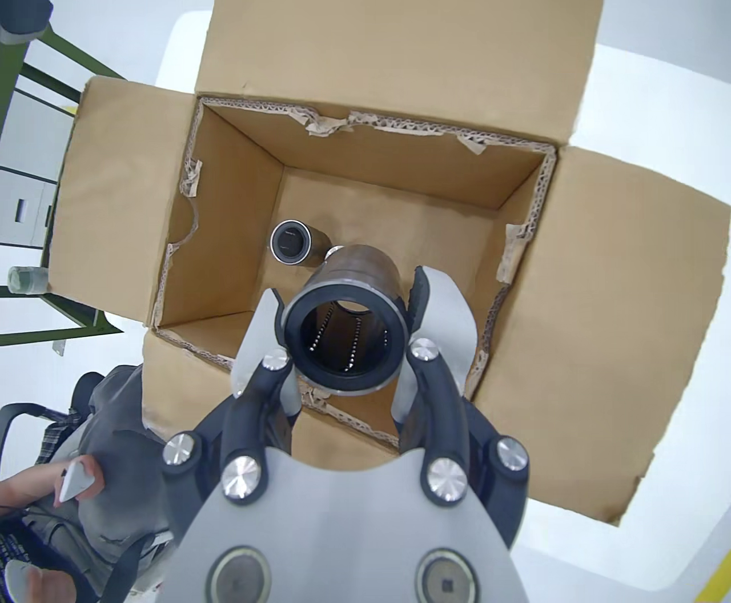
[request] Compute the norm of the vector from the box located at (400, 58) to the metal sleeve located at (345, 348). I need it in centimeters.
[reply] 19.6 cm
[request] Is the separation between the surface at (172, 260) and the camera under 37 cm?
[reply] Yes
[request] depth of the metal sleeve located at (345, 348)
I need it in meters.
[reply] 0.125 m
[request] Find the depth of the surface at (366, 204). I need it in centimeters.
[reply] 35.1 cm
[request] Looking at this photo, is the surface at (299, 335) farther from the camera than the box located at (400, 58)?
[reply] No
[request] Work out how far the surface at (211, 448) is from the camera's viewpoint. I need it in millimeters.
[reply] 71 mm
